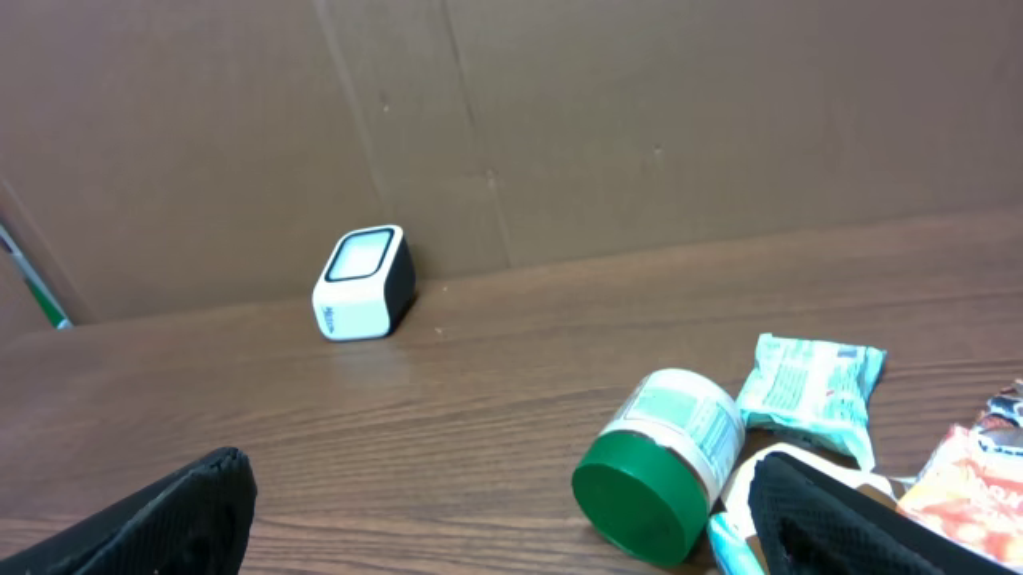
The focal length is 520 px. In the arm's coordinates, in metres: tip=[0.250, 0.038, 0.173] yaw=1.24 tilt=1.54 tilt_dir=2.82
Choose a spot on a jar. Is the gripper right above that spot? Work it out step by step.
Jar: pixel (659, 460)
Spot straight below the gripper: below the picture
Error right in the picture ≈ 0.046 m
Error up in the picture ≈ 0.115 m
Picture right, in the arm's axes = (cos(yaw), sin(yaw)) = (cos(1.24), sin(1.24)) = (0.325, 0.946)
Picture up, in the arm's axes = (-sin(yaw), cos(yaw)) = (-0.946, 0.325)
Move = error right * picture right + error up * picture up = 0.046 * (0.325, 0.946) + 0.115 * (-0.946, 0.325) = (-0.094, 0.081) m
Target = tip + move = (0.250, 0.038) + (-0.094, 0.081) = (0.156, 0.119) m
Distance to move = sqrt((-0.094)^2 + 0.081^2) = 0.124 m
Lined up (within 0.02 m)? 0.124 >= 0.02, so no
